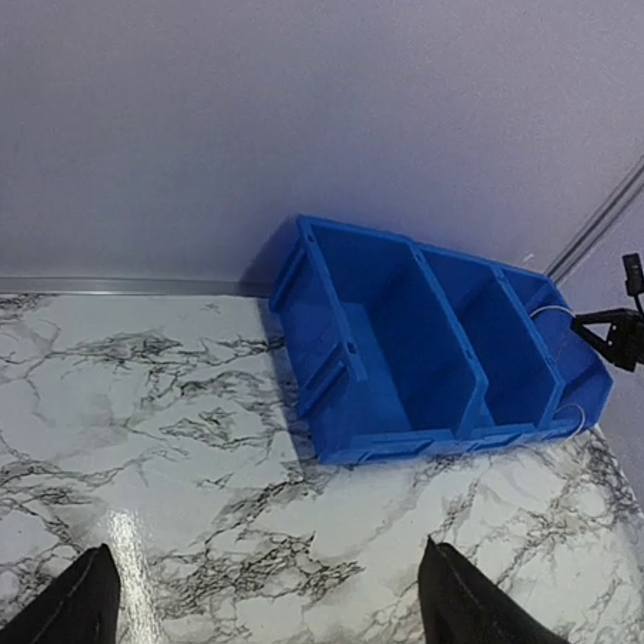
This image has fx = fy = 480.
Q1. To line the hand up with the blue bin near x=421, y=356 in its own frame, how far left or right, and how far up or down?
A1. Right: 0.17 metres / down: 0.16 metres.

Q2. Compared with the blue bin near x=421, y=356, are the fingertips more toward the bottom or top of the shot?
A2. Bottom.

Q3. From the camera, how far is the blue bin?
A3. Roughly 0.50 metres.

